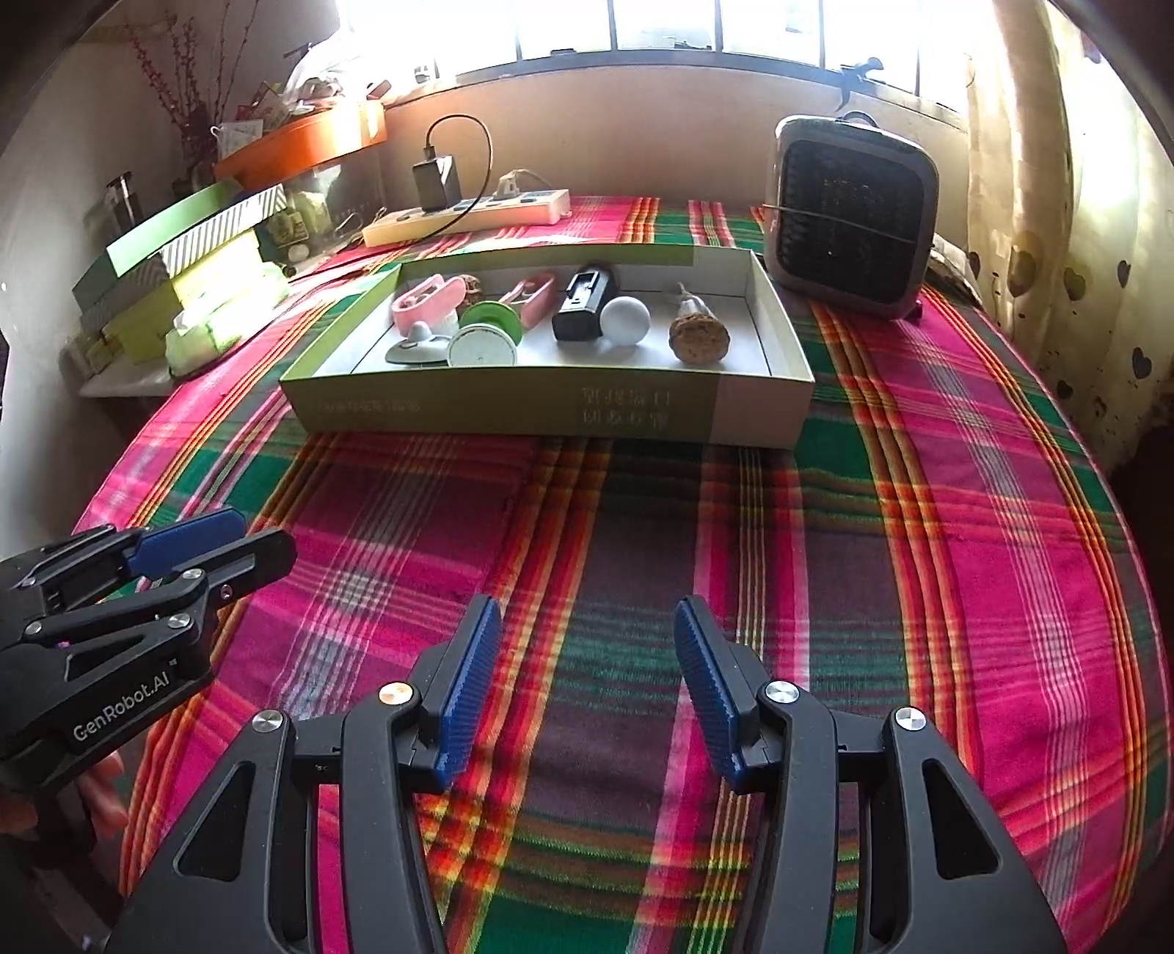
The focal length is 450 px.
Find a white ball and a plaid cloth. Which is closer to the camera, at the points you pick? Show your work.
White ball: pixel (625, 319), depth ≈ 21.8 cm
Plaid cloth: pixel (939, 555), depth ≈ 13.4 cm
Depths: 13.4 < 21.8
Closer: plaid cloth
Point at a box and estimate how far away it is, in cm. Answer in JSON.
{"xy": [588, 389], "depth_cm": 16.6}
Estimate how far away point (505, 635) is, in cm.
13.4
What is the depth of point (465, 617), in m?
0.098
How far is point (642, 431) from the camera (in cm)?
17.9
